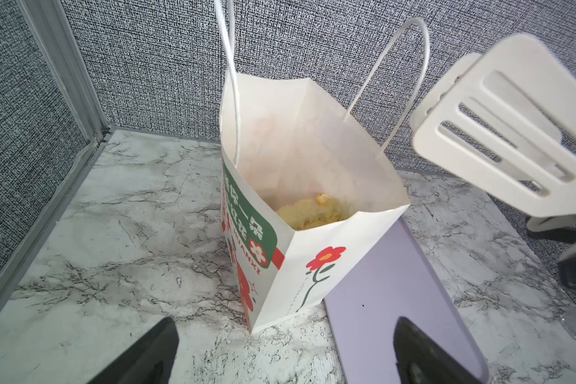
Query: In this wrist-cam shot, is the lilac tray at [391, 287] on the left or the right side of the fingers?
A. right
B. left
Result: A
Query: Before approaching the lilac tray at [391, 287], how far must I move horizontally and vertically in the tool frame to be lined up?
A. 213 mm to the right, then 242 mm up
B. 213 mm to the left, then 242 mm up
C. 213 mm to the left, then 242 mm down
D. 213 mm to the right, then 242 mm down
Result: D
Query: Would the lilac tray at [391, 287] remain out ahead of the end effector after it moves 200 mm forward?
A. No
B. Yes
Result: B
